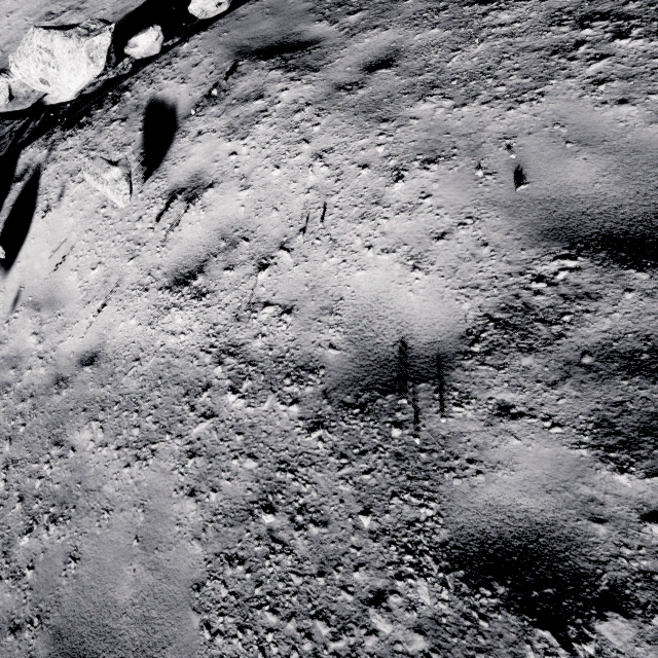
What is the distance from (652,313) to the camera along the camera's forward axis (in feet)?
5.77

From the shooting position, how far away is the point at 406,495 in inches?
72.2

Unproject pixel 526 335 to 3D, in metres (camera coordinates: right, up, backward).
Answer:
(1.17, -0.04, -1.95)

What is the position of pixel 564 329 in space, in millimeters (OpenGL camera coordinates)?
(1352, -3, -1886)

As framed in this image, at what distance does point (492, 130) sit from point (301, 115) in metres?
1.76

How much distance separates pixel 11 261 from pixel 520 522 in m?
6.44

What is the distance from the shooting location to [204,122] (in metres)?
3.79

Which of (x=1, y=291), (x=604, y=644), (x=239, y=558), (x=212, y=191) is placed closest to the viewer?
(x=604, y=644)

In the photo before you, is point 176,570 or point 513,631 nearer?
point 513,631

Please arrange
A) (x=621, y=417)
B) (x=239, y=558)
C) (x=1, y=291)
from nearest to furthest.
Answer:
(x=621, y=417) < (x=239, y=558) < (x=1, y=291)

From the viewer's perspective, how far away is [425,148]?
2.62 m

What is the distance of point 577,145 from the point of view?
2.29 metres

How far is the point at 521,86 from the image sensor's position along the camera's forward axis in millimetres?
2635

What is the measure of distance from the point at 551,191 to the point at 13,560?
16.0 ft

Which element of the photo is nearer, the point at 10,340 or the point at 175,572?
the point at 175,572

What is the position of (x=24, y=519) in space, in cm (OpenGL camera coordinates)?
(-256, -160, -276)

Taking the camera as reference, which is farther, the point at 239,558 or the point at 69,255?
the point at 69,255

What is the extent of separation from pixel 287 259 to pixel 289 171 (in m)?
0.92

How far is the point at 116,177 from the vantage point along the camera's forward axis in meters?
3.31

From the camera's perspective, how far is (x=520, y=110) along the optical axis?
2539 millimetres

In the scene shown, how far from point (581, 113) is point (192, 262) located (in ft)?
11.1

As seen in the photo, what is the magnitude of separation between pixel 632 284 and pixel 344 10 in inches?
165

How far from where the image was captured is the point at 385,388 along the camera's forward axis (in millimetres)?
2143
